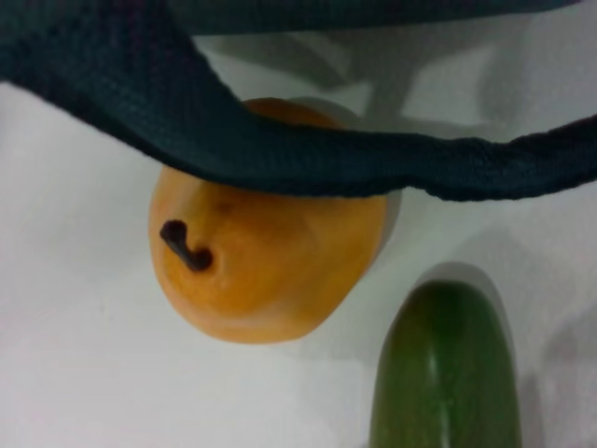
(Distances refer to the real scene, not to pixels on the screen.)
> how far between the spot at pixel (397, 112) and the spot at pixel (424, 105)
0.009 m
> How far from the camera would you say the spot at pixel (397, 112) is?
0.193 m
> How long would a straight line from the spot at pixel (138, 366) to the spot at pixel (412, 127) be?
0.139 m
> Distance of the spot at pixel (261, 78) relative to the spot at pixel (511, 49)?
0.084 m
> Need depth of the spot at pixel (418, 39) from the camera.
0.189 m
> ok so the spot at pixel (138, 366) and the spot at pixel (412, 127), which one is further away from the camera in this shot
the spot at pixel (138, 366)
